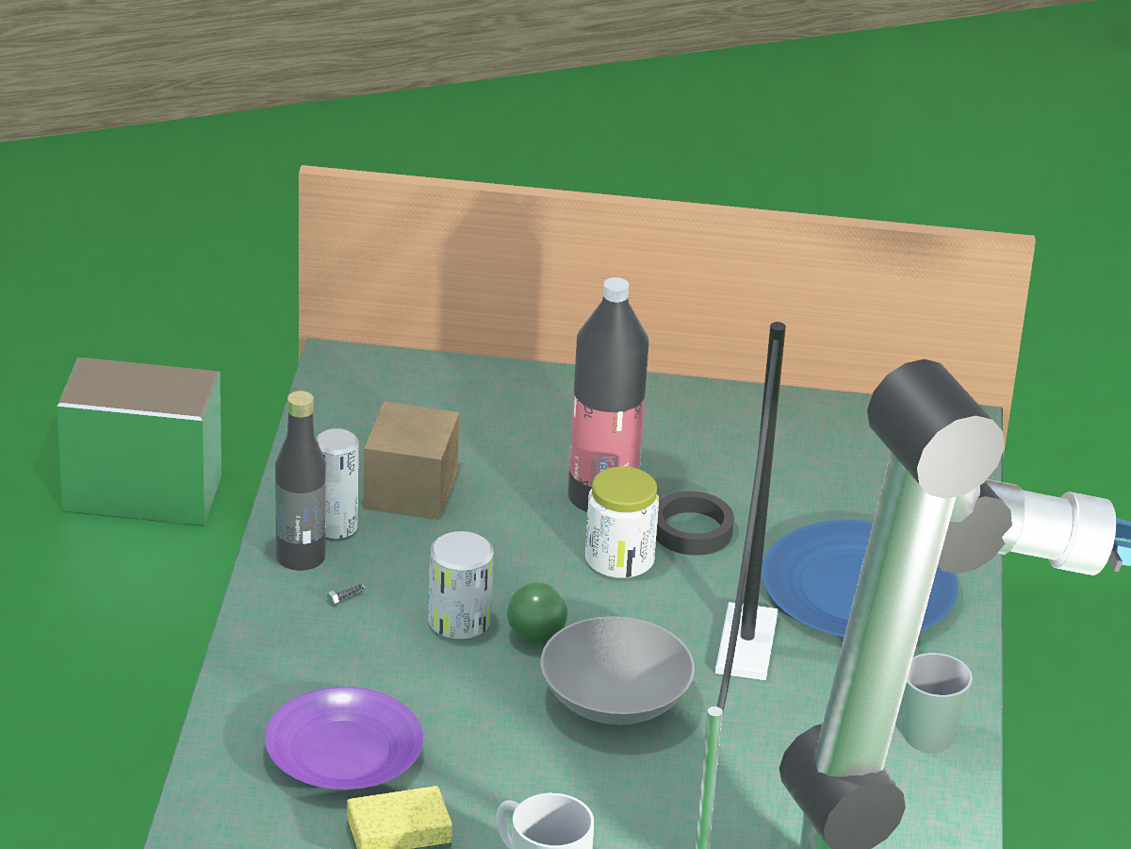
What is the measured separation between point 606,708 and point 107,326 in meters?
2.005

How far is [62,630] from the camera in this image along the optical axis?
4855 mm

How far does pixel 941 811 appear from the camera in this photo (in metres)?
3.649

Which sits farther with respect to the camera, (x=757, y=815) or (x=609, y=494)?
(x=609, y=494)

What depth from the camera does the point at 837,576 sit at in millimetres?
3988

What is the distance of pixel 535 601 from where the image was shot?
381.9 centimetres

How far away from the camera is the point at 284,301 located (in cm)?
561.6

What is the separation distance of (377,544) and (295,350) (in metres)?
1.530

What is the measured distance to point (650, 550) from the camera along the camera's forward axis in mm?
3965

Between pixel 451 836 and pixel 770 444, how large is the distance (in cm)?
56.7

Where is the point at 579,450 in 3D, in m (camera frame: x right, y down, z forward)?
(0.017, 0.032, 4.039)

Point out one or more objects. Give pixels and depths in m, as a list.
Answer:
- sponge (400, 821): 3.545 m
- bottle (300, 490): 3.887 m

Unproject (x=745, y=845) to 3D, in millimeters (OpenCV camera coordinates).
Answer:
(196, 460, 3589)

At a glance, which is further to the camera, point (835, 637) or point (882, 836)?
point (835, 637)

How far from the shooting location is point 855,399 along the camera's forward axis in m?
4.311

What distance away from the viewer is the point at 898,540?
321.8cm

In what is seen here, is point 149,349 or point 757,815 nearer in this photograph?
point 757,815

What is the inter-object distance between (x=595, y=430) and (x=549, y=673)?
373 mm
